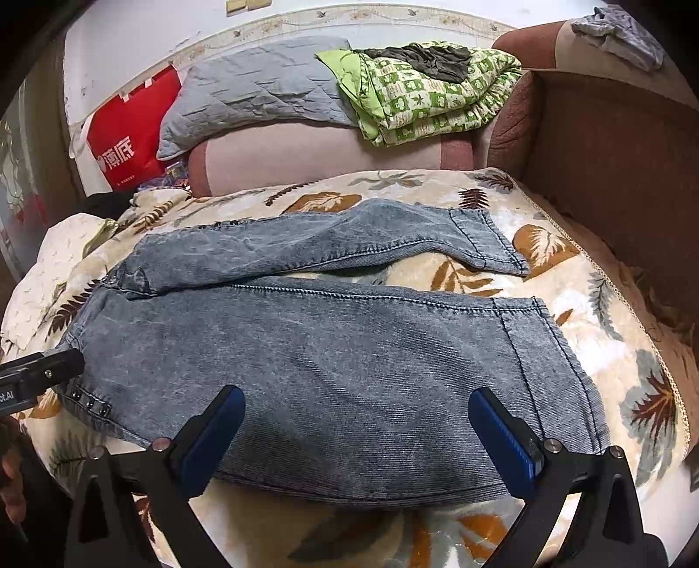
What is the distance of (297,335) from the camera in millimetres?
225

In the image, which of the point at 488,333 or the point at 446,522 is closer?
the point at 446,522

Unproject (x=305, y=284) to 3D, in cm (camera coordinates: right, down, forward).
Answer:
(-4.9, -2.2, 26.7)

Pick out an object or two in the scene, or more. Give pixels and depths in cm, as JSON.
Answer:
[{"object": "grey pillow", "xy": [258, 95], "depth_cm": 49.0}, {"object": "pants", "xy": [350, 371], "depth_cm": 19.4}, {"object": "green patterned quilt", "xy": [427, 87], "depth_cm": 42.8}]

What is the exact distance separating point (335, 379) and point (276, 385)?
0.147 ft

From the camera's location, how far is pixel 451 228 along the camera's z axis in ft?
1.059

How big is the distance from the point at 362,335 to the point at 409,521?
5.79 inches

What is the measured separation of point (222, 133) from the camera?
573mm

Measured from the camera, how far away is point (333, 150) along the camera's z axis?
0.586 m

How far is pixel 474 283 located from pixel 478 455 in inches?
7.04

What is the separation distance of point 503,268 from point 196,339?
33.7cm

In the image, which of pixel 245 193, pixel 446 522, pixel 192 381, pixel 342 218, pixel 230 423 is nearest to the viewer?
pixel 230 423

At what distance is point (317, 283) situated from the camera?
10.51 inches

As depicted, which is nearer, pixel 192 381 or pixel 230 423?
pixel 230 423

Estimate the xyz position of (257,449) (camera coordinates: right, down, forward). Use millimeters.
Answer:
(-64, 95, 152)

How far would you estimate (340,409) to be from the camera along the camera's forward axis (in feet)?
0.565

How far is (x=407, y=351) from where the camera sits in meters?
0.203

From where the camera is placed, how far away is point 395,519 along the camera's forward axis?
0.120m
